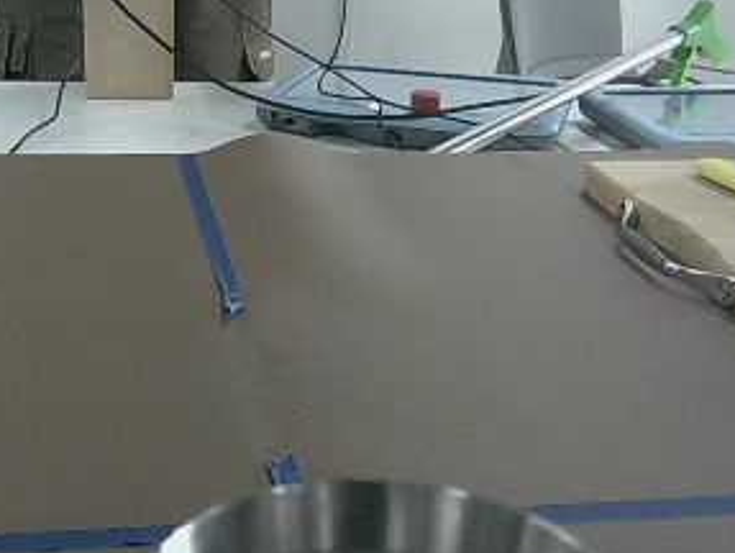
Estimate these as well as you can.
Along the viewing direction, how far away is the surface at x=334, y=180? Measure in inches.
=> 26.2 in.
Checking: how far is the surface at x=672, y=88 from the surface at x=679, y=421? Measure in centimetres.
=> 95.8 cm.
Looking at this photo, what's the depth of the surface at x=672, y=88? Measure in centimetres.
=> 131.8 cm.
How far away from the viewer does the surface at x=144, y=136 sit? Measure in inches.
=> 44.6 in.
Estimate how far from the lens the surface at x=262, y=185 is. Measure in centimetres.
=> 65.0 cm.
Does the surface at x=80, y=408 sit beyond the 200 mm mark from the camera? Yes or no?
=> Yes.
